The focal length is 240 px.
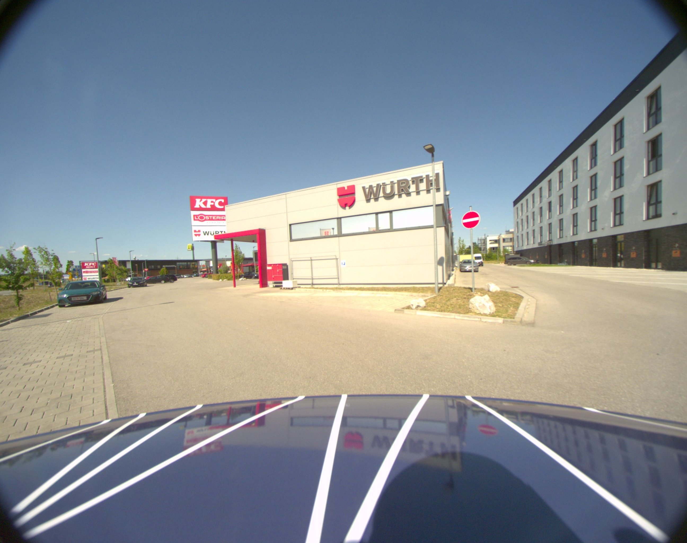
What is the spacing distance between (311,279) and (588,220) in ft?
97.8

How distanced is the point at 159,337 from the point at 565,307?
440 inches

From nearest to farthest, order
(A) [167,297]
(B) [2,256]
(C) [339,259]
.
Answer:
(C) [339,259] → (A) [167,297] → (B) [2,256]

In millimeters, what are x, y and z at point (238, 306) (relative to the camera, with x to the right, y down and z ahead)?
(-4774, 1418, 10780)

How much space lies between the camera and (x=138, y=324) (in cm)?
822

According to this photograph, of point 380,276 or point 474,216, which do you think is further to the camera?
point 380,276

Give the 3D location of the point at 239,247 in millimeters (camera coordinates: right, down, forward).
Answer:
(-16976, -4295, 39006)

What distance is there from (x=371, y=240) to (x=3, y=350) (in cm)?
1380

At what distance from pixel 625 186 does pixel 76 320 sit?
3612 centimetres

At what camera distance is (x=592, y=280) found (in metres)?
12.8

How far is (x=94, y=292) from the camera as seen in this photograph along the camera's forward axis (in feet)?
46.3

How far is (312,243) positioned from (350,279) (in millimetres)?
3637

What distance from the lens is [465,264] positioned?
88.1 feet

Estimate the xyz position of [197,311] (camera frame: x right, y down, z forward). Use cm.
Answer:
(-604, 154, 991)

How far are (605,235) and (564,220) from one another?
971 cm

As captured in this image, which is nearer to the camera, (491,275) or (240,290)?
(240,290)

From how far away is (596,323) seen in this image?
5268 mm

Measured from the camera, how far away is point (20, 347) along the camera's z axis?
20.5ft

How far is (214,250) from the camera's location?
192 feet

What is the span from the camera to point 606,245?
2235 centimetres

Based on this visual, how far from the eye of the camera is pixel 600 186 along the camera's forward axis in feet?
75.4

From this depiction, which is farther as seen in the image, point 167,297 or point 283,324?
point 167,297

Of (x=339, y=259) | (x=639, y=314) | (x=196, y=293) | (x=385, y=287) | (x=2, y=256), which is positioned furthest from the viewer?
(x=2, y=256)
